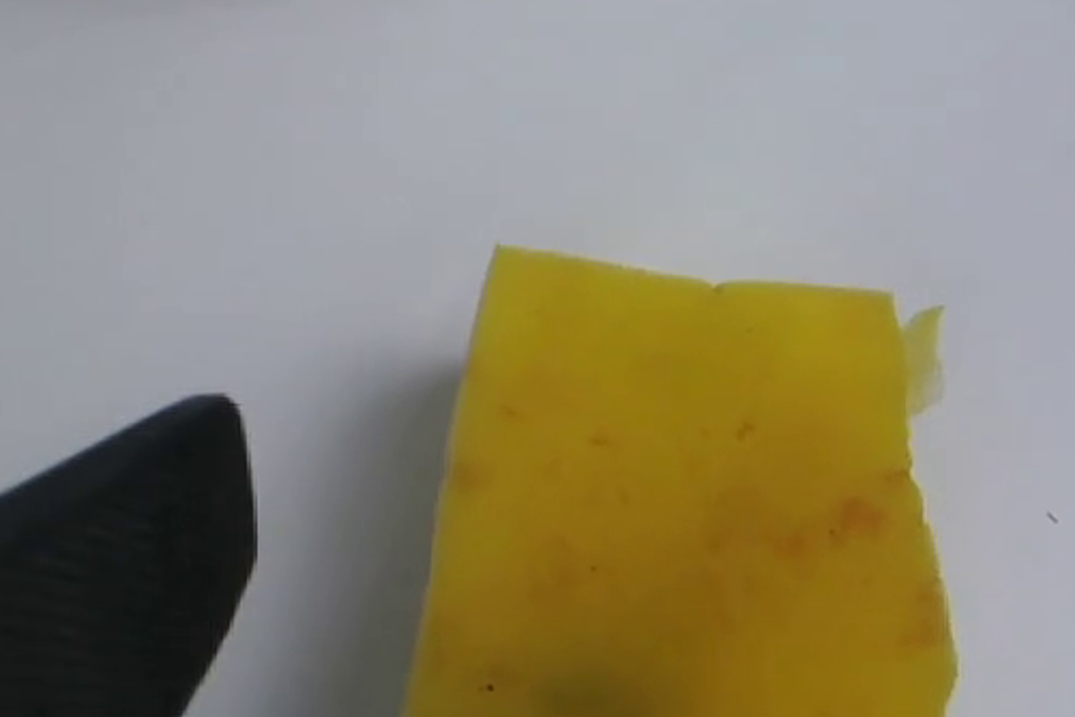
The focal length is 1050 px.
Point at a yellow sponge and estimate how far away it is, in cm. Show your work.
Pixel: (687, 591)
Edges: (438, 521), (923, 521)
Apparent size = 923 - 438 = 485 px
Physical size ≈ 10.0 cm
Distance = focal length × physical size / apparent size = 1050 × 10.0 / 485 = 21.6 cm
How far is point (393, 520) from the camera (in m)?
0.27
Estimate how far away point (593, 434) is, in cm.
22.4
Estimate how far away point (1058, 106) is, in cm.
36.7
